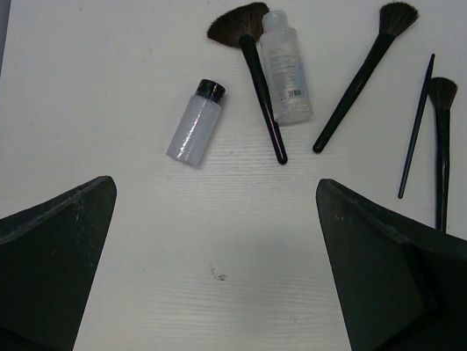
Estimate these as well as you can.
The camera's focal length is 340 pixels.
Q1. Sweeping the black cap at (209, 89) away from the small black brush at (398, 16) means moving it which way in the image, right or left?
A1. Left

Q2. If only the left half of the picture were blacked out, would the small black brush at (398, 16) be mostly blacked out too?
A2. No

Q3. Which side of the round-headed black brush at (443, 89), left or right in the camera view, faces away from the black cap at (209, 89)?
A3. Right

